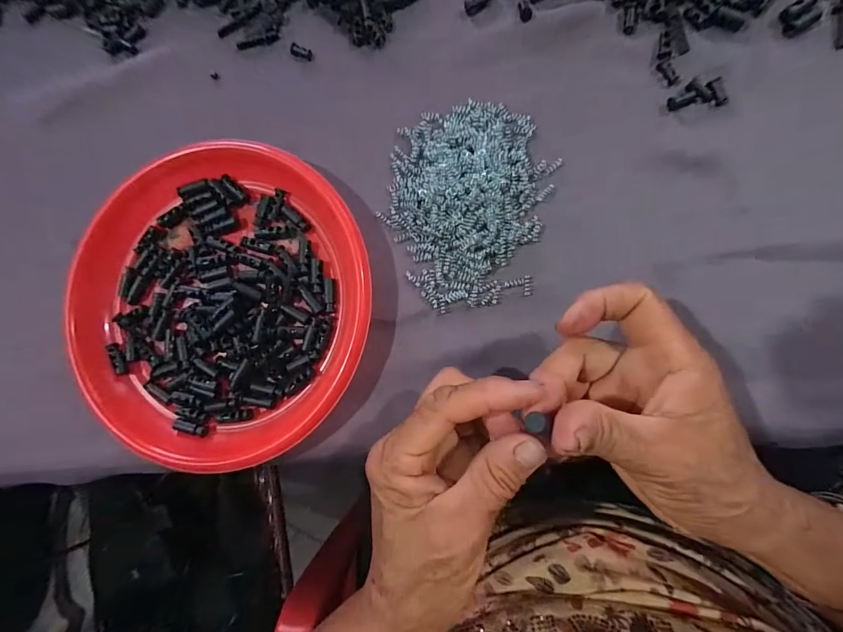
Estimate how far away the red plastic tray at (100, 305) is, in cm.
27.4
